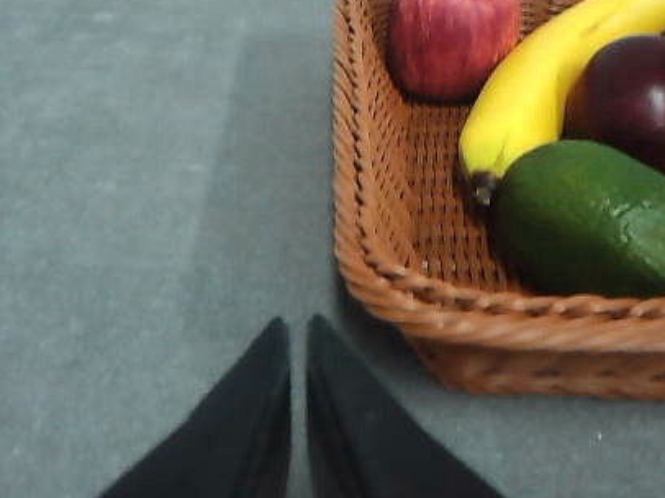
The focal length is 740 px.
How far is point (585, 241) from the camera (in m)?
0.26
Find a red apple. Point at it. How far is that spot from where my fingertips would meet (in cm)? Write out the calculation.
Where the fingertips would meet: at (304, 338), depth ≈ 12.3 cm
Red apple: at (451, 27), depth ≈ 37.5 cm
Forward = object depth - fingertip depth = 37.5 - 12.3 = 25.2 cm
Right of the fingertips ≈ 7.6 cm
Down from the fingertips ≈ -9.7 cm
Total distance = √(forward² + right² + down²) = √(25.2² + 7.6² + (-9.7)²) = 28.1 cm
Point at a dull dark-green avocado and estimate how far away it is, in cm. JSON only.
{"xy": [610, 223], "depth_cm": 25.5}
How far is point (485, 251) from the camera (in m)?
0.31
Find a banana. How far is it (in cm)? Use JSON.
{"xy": [565, 61], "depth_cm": 36.0}
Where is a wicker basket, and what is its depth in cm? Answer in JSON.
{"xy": [372, 226], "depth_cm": 23.6}
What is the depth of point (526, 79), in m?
0.35
